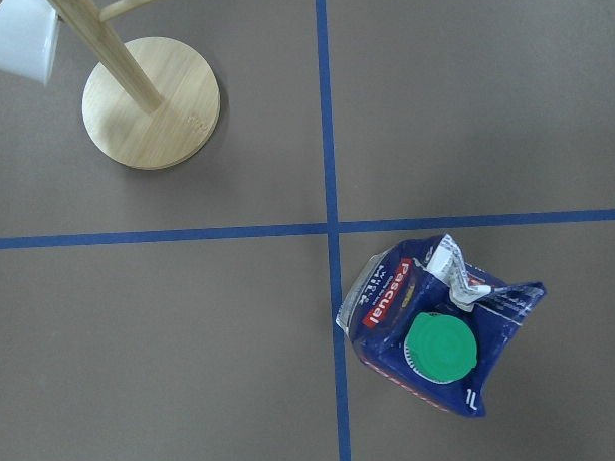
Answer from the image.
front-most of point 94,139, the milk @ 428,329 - The milk @ 428,329.
